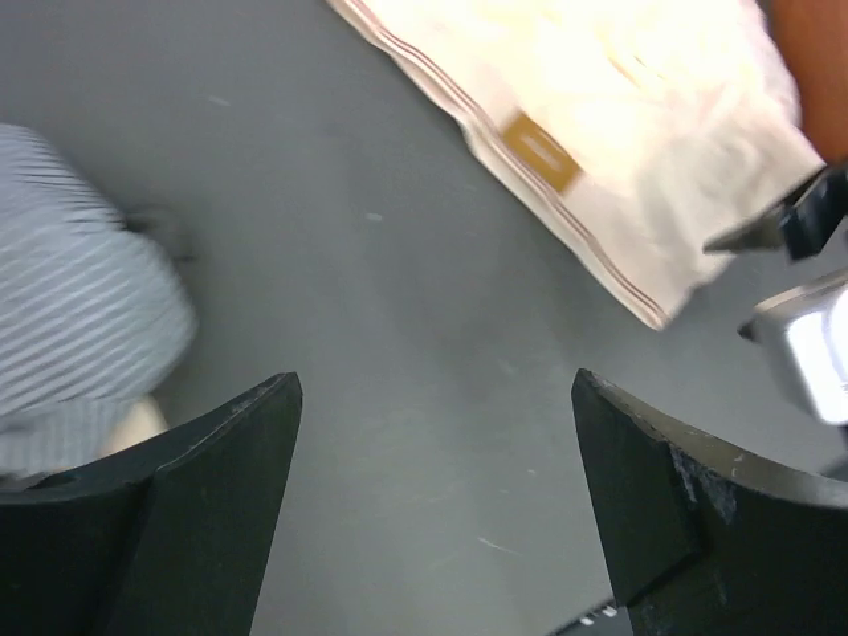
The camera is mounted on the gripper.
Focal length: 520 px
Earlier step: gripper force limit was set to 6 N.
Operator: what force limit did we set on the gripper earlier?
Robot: The gripper force limit was set to 6 N.
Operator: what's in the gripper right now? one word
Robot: Nothing
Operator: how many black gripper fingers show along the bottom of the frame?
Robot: Two fingers
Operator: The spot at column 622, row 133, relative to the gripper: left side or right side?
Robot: right
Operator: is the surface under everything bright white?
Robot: No, it's dark grey.
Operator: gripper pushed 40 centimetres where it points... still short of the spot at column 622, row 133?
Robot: no
